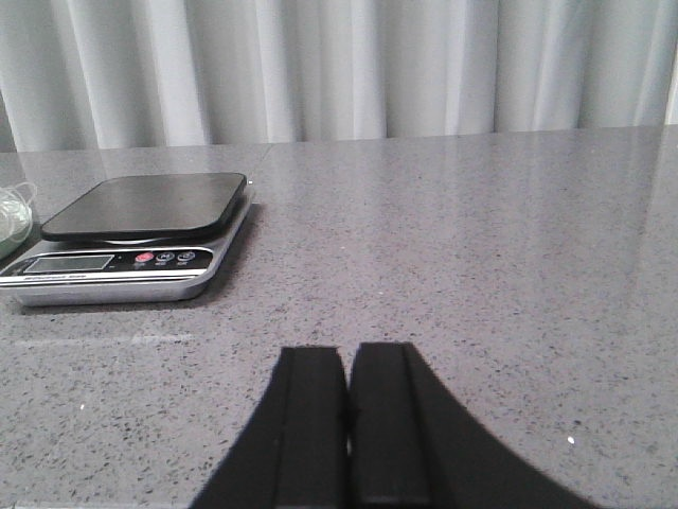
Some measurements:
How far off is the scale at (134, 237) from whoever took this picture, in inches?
From the lens, the scale at (134, 237) is about 14.9 in away.
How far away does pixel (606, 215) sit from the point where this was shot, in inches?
Pixel (606, 215) lies at roughly 17.7 in from the camera.
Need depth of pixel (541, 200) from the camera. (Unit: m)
Pixel (541, 200) is at a depth of 0.492 m.
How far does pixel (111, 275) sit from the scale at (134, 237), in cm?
As the crow flies, the scale at (134, 237) to pixel (111, 275) is 4.3 cm.
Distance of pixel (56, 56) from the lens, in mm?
The distance between the lens and pixel (56, 56) is 779 mm.
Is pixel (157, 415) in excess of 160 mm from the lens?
Yep.
